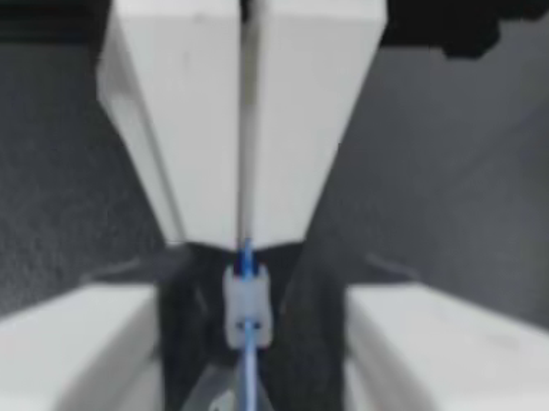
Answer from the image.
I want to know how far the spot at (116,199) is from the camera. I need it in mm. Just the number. 349
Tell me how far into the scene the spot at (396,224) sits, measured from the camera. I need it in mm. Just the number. 361
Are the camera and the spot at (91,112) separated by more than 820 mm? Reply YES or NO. NO
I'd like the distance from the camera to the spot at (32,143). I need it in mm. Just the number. 358
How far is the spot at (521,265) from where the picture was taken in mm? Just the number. 358
